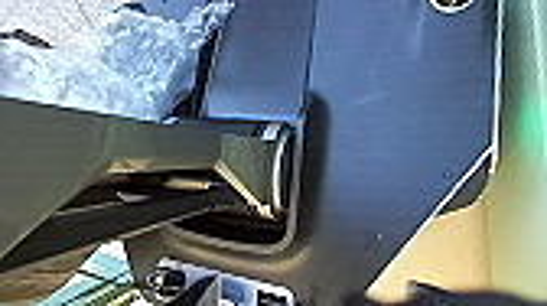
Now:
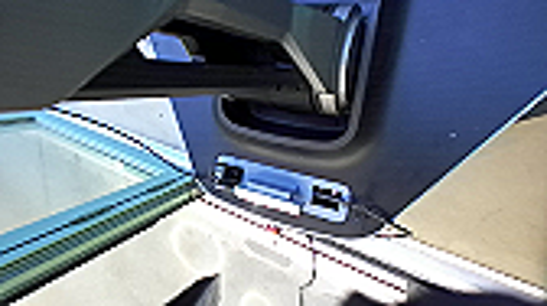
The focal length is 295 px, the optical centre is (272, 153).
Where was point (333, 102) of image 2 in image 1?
[269, 211]
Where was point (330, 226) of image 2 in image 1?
out of view
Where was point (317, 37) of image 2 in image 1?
[248, 158]
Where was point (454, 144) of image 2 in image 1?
[382, 245]
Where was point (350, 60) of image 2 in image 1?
[282, 171]
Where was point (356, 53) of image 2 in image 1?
[288, 165]
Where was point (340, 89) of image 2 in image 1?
[274, 198]
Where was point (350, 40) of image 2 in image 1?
[279, 157]
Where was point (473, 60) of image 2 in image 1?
[387, 169]
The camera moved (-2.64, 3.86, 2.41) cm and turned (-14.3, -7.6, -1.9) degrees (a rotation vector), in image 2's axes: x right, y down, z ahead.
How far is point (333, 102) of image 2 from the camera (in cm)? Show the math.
In image 1: (269, 211)
Lens distortion: small
Corrected for the turn = (269, 211) rotated by (14.3, 7.6, 1.9) degrees = (308, 137)
Disparity in y = 137 - 102 = 35 px
Pixels from centre = 137 - 153 = -16 px
Depth = (focal length * move down - pixels from centre * move ahead) / disparity = (295 * 3.86 - (-16) * 2.41) / 35 = (1138.7 - (-38.56)) / 35 = 1177.26 / 35 = 33.6 cm
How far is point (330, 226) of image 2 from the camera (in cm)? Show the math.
In image 1: out of view, so can't triangulate
Depth by eye ≈ 42.1 cm
